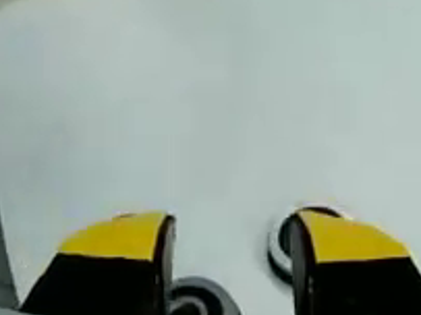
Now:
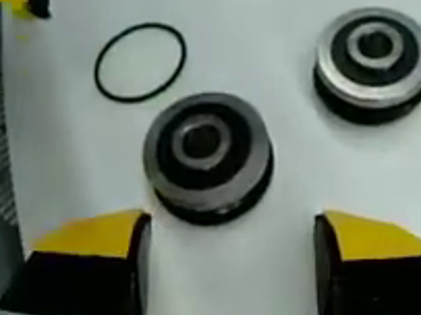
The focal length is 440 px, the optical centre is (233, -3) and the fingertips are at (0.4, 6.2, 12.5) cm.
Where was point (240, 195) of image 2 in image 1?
out of view
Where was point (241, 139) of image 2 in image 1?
[215, 311]
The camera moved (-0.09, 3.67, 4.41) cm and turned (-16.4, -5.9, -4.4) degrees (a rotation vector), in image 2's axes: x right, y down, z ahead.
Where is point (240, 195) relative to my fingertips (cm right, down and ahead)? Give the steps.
Same point in image 1: out of view, so can't triangulate
Estimated depth ≈ 12.2 cm
Right of the camera ≈ 0.2 cm
Down from the camera ≈ 5.9 cm
From the fingertips = (right, down, depth) - fingertips = (0.2, 5.9, 12.2) - (0.4, 6.2, 12.5) = (-0.2, -0.3, -0.3) cm
Is that point where the fingertips would close? yes
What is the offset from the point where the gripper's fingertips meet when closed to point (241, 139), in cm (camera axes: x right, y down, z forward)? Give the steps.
Same point in image 1: (215, 311)
Lens distortion: too large to triangulate
Estimated depth ≈ 13.2 cm
Right of the camera = (x - centre x) · depth / focal length = (241 - 233) · 13.2 / 440 = 0.2 cm
Down from the camera = (y - centre y) · depth / focal length = (139 - (-3)) · 13.2 / 440 = 4.3 cm
From the fingertips = (right, down, depth) - fingertips = (0.2, 4.3, 13.2) - (0.4, 6.2, 12.5) = (-0.2, -1.9, 0.7) cm
Is that point where the fingertips would close? maybe
